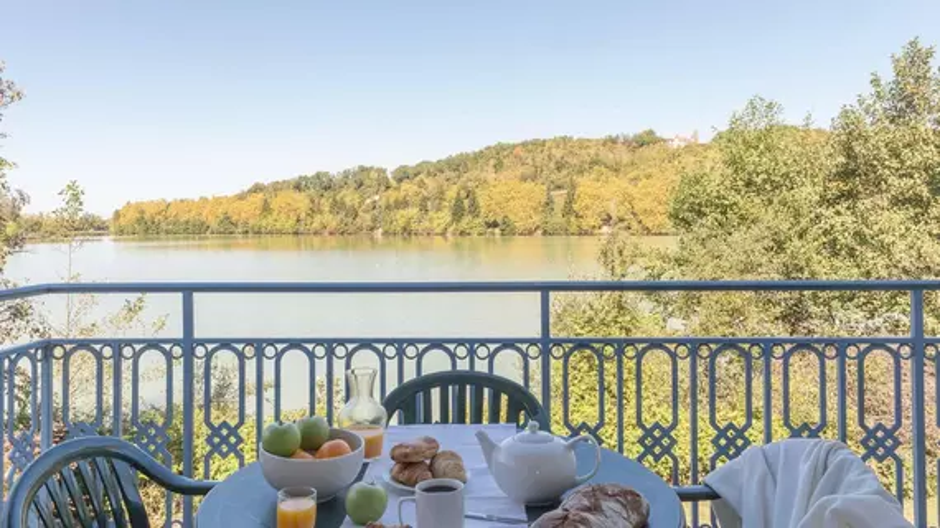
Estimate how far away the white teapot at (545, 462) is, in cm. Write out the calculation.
Endpoints: (483, 456), (600, 456)
Physical size ≈ 21.8 cm
Size in pixels = 600 - 483 = 117 px
Focal length ≈ 680 px
Depth = focal length × physical size / size in pixels = 680 × 21.8 / 117 = 126.7 cm
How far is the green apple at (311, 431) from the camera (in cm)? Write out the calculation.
Endpoints: (313, 415), (313, 451)
Physical size ≈ 7.0 cm
Size in pixels = 451 - 415 = 36 px
Depth = focal length × physical size / size in pixels = 680 × 7.0 / 36 = 132.2 cm
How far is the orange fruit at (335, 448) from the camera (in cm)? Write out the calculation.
Endpoints: (314, 455), (351, 448)
Physical size ≈ 7.2 cm
Size in pixels = √((351 - 314)² + (455 - 448)²) = 38 px
Depth = focal length × physical size / size in pixels = 680 × 7.2 / 38 = 128.8 cm
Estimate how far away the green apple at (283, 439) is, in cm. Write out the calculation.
Endpoints: (261, 439), (301, 439)
Physical size ≈ 7.4 cm
Size in pixels = 301 - 261 = 40 px
Depth = focal length × physical size / size in pixels = 680 × 7.4 / 40 = 125.8 cm
